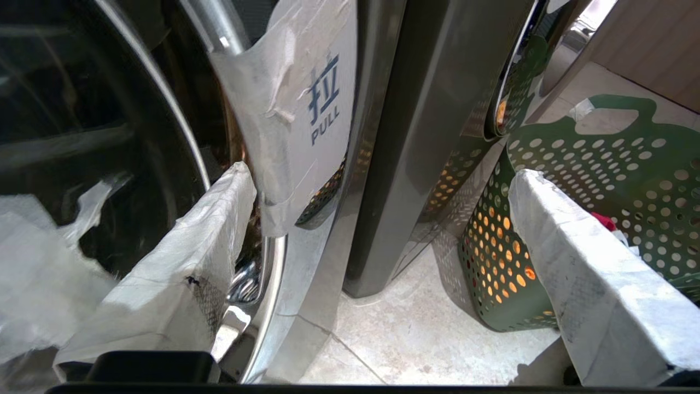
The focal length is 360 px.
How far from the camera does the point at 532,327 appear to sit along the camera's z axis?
652mm

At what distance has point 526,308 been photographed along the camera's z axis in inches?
21.15

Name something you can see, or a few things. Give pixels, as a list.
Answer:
- basket (601, 180)

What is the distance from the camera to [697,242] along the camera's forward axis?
22.23 inches
